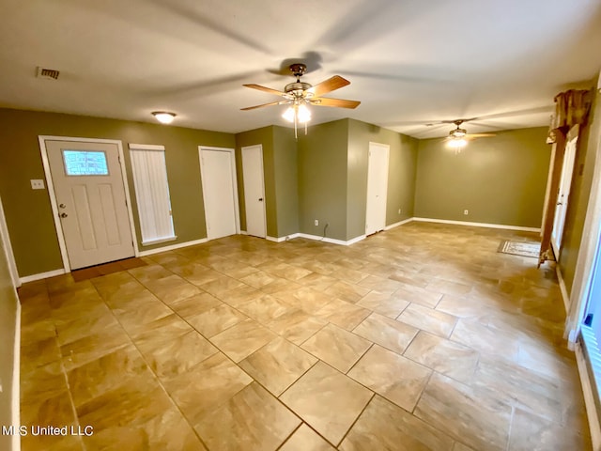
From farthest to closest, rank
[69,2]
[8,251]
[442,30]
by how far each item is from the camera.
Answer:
[8,251] → [442,30] → [69,2]

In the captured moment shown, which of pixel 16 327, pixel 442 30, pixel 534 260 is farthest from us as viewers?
pixel 534 260

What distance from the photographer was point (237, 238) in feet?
18.7

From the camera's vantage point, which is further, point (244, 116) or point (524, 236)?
point (524, 236)

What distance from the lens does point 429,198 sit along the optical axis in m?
7.11

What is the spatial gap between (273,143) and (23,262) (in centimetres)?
428

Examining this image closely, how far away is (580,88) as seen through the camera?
287cm

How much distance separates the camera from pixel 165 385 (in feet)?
5.65

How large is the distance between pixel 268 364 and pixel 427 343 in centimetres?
134

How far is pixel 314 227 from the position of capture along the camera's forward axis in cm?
547

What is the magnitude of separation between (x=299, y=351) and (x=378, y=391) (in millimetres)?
657

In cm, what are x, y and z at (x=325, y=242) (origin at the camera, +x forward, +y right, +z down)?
(514, 52, 36)

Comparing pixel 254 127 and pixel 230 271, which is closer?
pixel 230 271

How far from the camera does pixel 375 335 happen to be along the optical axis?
2182mm

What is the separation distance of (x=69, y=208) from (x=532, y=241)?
8.29 m

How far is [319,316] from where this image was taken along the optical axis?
2.50 metres

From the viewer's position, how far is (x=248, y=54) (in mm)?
2084

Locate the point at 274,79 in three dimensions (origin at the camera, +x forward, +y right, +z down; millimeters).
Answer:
(2619, -274, -1551)

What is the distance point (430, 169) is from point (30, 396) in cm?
813

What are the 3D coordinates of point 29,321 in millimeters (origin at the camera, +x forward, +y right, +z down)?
(2516, -2764, 982)

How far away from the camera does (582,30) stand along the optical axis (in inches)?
70.0

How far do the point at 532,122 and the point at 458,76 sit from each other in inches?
153

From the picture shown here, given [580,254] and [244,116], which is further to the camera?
[244,116]
